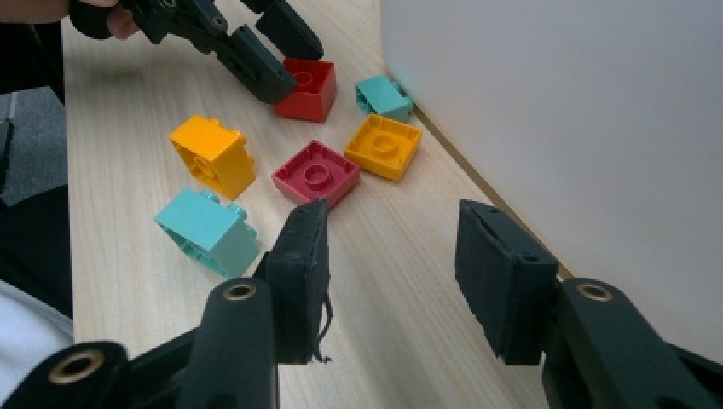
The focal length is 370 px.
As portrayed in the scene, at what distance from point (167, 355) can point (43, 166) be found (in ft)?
4.452

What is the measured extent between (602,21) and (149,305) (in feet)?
0.631

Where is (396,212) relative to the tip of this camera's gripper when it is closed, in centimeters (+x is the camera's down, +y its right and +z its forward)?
(-0.3, 0.9, 7.3)

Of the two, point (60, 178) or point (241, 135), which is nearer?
point (241, 135)

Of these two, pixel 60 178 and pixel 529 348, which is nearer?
pixel 529 348

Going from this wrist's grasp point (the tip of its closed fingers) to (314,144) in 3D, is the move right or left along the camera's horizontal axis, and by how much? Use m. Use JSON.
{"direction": "left", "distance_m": 0.033}

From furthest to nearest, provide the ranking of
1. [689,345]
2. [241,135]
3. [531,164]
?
1. [241,135]
2. [531,164]
3. [689,345]

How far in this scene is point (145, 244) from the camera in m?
0.180

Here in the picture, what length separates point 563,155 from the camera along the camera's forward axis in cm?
13.0

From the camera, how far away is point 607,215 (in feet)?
0.405

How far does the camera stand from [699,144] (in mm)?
88

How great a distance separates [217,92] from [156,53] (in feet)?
0.246

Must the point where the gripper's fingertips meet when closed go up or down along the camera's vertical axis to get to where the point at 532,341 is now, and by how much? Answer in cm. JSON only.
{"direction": "down", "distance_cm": 2.1}

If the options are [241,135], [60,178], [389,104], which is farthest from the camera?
[60,178]

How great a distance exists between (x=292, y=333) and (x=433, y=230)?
0.388 ft

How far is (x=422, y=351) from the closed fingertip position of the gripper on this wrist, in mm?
64

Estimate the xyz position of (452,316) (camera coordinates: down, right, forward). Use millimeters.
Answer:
(47, 38, 155)

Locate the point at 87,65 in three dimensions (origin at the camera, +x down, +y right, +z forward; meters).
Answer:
(-0.101, -0.200, 0.269)

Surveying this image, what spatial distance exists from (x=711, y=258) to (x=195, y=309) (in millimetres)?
179

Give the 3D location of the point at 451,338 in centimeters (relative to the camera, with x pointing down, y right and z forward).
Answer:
(5.4, 3.6, 15.0)

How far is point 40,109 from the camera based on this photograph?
122.8 centimetres

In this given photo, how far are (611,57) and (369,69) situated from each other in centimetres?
17.7

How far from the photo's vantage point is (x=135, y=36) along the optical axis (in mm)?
290

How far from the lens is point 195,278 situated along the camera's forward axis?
168 mm

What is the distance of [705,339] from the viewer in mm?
111

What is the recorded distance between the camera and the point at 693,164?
91mm

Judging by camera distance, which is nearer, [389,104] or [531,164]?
[531,164]
